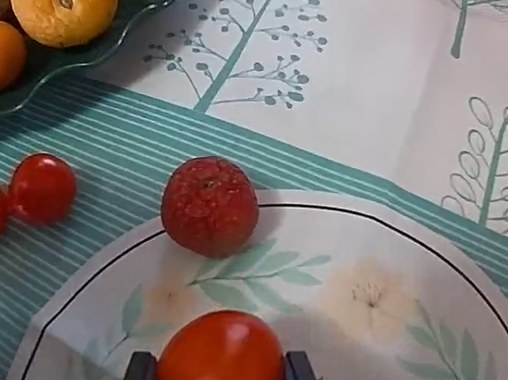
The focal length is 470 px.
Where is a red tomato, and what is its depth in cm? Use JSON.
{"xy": [222, 367], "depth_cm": 10.7}
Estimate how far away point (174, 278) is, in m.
0.170
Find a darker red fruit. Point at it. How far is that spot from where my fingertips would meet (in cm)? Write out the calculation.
Where the fingertips would meet: pixel (222, 372), depth ≈ 12.9 cm
Darker red fruit: pixel (209, 207), depth ≈ 15.3 cm
Ahead = object depth - fingertip depth = 15.3 - 12.9 = 2.4 cm
Right of the fingertips ≈ -0.4 cm
Down from the fingertips ≈ -4.8 cm
Total distance = √(ahead² + right² + down²) = √(2.4² + (-0.4)² + (-4.8)²) = 5.4 cm
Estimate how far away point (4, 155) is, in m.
0.206
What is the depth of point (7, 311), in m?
0.173
